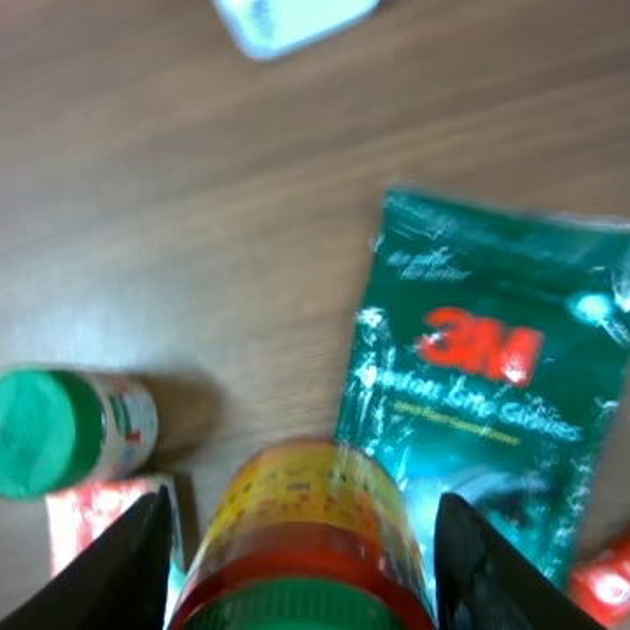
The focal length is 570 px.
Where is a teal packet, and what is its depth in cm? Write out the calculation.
Pixel: (503, 314)
Edges: (350, 364), (608, 426)
Size in pixels = √((608 − 350)² + (426 − 364)²) = 265 px
True size ≈ 13.3 cm
Distance from the camera = focal length × true size / size in pixels = 570 × 13.3 / 265 = 28.6 cm
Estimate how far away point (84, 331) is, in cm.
37.8
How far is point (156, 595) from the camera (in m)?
0.085
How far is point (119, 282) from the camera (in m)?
0.376
